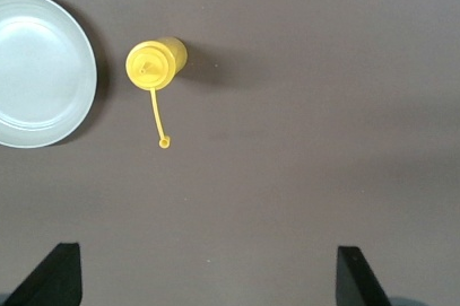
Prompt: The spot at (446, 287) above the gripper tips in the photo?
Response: No.

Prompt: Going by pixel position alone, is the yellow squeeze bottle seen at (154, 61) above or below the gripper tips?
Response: In the frame, the yellow squeeze bottle seen at (154, 61) is above the gripper tips.

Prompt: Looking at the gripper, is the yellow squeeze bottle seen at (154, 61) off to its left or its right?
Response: Horizontally, the yellow squeeze bottle seen at (154, 61) is offset from the gripper to the left.

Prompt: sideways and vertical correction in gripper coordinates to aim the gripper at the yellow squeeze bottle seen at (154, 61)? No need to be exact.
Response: To line the gripper up with the yellow squeeze bottle seen at (154, 61) in its own frame, it should move 0.07m left and 0.06m up.

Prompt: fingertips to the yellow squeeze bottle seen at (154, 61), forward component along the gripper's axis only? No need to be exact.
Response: To be level with the yellow squeeze bottle seen at (154, 61), the gripper must still advance 0.26m.

